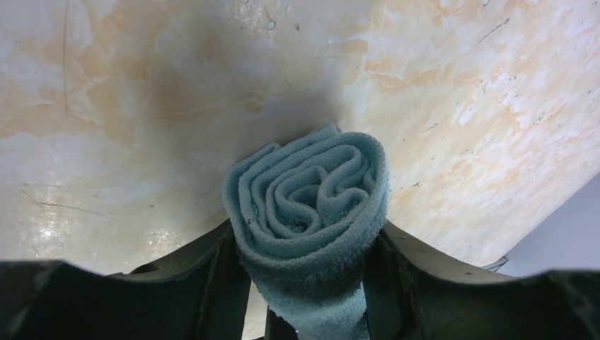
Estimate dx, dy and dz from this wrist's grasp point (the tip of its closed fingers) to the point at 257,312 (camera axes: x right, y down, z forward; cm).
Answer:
(-3.7, 9.0, 8.5)

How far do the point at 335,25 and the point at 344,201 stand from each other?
0.06 meters

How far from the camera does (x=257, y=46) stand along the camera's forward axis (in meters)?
0.10

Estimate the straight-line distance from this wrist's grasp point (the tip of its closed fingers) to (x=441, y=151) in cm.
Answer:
11.2

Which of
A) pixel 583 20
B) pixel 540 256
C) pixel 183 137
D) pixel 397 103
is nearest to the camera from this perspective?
pixel 183 137

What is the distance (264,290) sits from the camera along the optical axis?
11.0cm

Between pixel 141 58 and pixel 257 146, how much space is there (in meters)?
0.05

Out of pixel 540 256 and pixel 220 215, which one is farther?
pixel 540 256

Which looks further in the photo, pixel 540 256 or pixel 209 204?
pixel 540 256

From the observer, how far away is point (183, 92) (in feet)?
0.32

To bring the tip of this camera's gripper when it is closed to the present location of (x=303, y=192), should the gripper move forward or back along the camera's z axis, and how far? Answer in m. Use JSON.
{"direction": "back", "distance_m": 0.030}

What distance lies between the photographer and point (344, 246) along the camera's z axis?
9.8 cm

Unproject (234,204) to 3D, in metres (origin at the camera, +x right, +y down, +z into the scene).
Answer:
(-0.027, 0.013, 0.119)

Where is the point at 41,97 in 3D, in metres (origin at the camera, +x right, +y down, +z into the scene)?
(-0.070, -0.019, 0.080)

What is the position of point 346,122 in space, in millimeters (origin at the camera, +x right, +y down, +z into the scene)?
(19, -22, 142)

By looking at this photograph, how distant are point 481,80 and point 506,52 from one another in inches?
0.72

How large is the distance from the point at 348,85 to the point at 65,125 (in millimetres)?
99

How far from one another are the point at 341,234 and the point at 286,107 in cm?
5.3

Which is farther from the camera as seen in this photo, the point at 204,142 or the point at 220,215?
the point at 220,215

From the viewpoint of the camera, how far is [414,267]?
7.4cm

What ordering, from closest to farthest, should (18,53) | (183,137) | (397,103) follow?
(18,53)
(183,137)
(397,103)

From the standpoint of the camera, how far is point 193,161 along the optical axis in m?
0.12

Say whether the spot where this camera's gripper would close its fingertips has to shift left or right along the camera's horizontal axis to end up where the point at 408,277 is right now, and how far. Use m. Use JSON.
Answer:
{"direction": "right", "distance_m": 0.025}

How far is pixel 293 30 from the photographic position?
10.1 centimetres

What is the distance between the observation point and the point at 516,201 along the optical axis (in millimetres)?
393

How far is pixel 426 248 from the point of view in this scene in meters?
0.09

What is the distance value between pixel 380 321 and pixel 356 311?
0.03 metres
